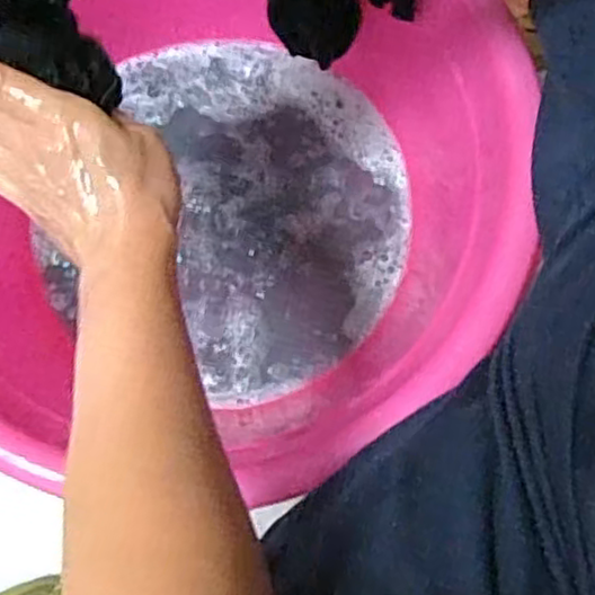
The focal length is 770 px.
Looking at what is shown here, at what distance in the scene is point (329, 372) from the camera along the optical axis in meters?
0.68

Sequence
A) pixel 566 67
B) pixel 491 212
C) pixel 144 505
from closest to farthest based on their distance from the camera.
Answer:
pixel 144 505, pixel 566 67, pixel 491 212

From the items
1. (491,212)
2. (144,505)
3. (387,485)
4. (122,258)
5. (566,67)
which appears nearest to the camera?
(144,505)

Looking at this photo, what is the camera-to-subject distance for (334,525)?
387mm

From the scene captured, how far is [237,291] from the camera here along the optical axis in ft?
2.25

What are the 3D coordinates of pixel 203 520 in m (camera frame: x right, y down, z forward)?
(-0.033, 0.078, 0.282)

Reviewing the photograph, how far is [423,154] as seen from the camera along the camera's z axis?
0.70m

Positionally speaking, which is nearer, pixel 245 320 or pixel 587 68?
pixel 587 68

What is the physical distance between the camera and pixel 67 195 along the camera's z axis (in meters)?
0.37

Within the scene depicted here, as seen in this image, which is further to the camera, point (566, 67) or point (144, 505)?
point (566, 67)

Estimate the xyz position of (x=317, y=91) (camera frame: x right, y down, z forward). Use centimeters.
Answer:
(1.9, -19.4, 71.4)

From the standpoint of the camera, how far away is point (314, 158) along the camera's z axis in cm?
70.9

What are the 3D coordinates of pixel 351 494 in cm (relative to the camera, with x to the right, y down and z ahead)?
(2.8, 10.0, 40.6)

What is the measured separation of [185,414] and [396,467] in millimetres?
140

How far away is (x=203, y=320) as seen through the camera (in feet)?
2.24

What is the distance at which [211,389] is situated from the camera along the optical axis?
671 millimetres

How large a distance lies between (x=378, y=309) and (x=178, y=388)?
0.38m

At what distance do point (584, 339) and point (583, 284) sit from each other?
0.03m

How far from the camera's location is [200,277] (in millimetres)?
690

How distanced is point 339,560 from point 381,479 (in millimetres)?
52

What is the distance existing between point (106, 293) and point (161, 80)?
429 millimetres

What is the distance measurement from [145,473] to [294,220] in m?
0.44

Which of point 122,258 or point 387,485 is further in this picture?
point 387,485
